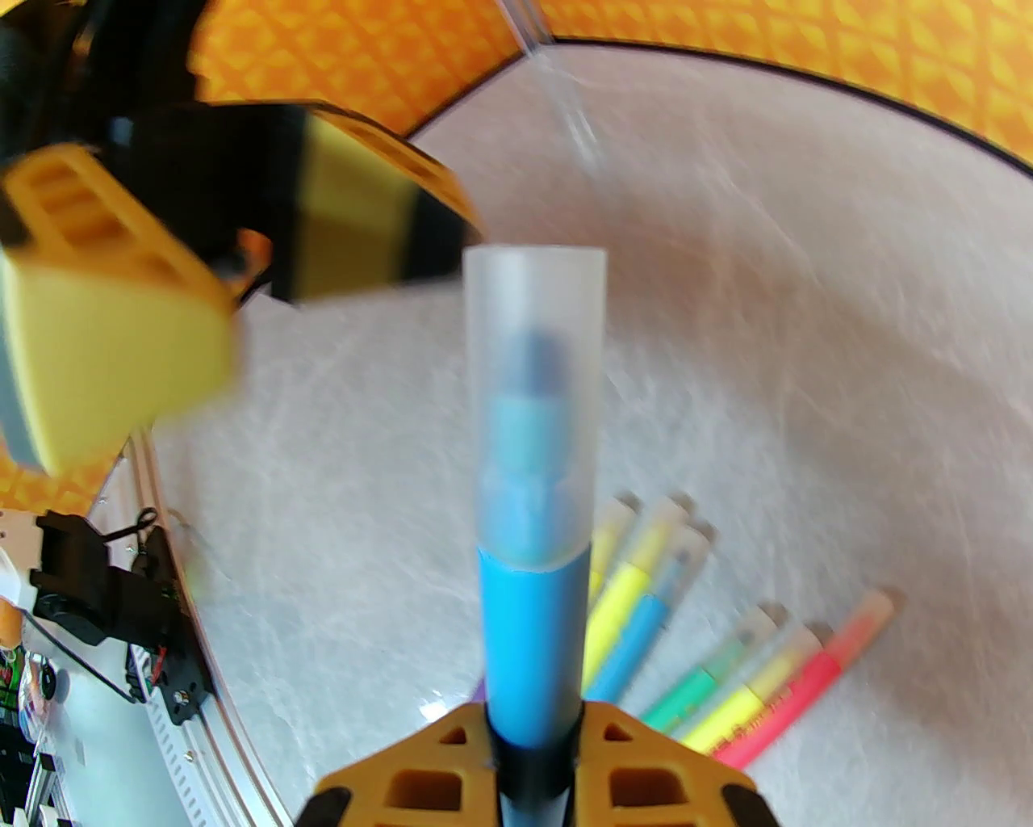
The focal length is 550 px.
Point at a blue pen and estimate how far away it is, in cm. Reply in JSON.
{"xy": [536, 303], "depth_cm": 5.2}
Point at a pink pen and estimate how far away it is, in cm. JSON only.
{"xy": [876, 610], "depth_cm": 19.2}
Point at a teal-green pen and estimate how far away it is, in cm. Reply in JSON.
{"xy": [765, 619], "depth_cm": 21.1}
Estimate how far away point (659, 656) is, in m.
0.23
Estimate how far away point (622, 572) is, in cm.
24.0
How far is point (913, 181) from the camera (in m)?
0.27
